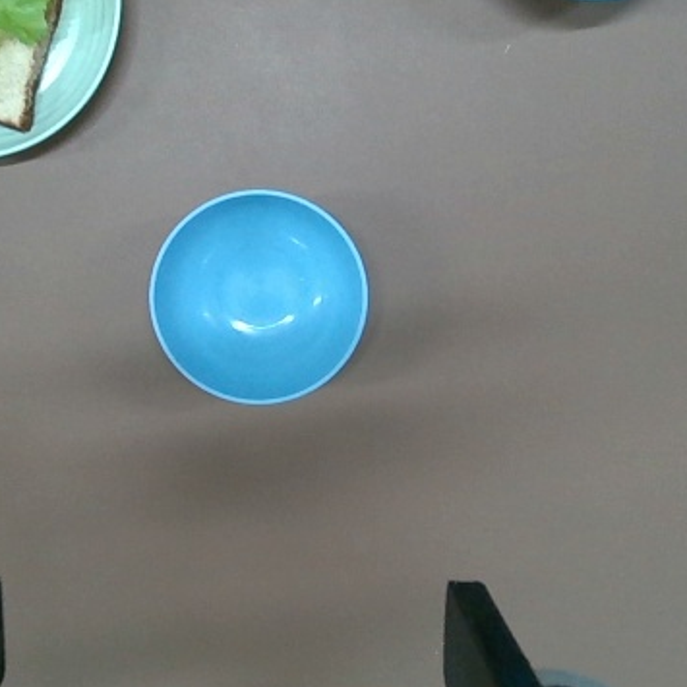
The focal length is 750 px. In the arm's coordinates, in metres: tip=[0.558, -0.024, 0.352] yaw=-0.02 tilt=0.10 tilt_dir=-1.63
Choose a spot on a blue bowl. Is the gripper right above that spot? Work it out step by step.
Blue bowl: at (258, 287)
Going straight down, the gripper lands at: (261, 310)
Error right in the picture: about -0.002 m
Error up in the picture: about 0.016 m
Picture right, in the arm's axes = (cos(yaw), sin(yaw)) = (cos(-0.02), sin(-0.02)) = (1.000, -0.020)
Picture up, in the arm's axes = (-sin(yaw), cos(yaw)) = (0.020, 1.000)
Move = error right * picture right + error up * picture up = -0.002 * (1.000, -0.020) + 0.016 * (0.020, 1.000) = (-0.002, 0.016) m
Goal = tip + move = (0.558, -0.024) + (-0.002, 0.016) = (0.556, -0.008) m
Distance to move = sqrt((-0.002)^2 + 0.016^2) = 0.016 m
Lined up (within 0.02 m)? 0.016 < 0.02, so yes
